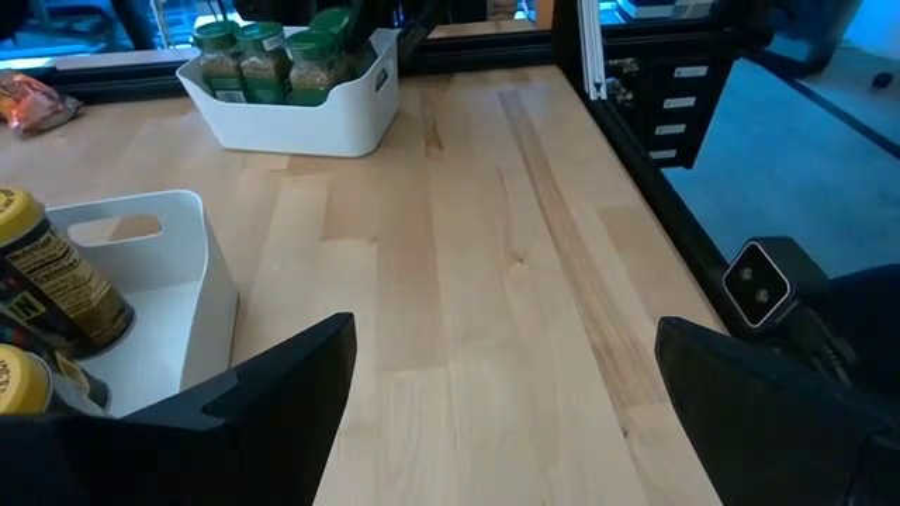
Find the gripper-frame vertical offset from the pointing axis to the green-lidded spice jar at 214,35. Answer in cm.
10.6 up
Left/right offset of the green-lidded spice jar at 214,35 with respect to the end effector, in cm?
23.3 to the left
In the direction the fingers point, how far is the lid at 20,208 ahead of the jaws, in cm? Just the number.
13.9
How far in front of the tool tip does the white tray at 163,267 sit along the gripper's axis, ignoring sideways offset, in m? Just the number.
0.211
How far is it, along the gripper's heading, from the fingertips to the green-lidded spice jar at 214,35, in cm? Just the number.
36.5
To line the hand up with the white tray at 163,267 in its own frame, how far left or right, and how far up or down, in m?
0.224 to the left, 0.064 down
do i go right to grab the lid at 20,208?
no
